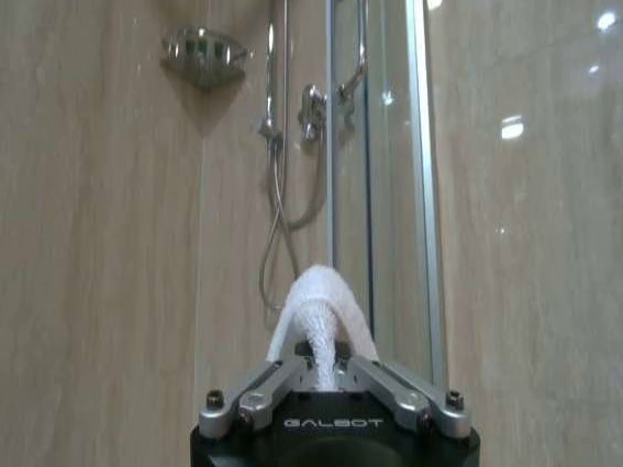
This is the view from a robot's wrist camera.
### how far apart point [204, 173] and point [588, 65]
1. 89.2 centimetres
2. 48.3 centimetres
1

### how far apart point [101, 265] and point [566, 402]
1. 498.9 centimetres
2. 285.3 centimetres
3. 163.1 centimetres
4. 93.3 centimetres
4

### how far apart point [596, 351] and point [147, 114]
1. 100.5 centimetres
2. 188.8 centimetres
1

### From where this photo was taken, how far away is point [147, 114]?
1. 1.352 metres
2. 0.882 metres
2

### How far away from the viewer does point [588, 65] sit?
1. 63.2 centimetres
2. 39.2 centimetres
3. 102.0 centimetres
1

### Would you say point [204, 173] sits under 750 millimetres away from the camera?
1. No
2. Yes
1

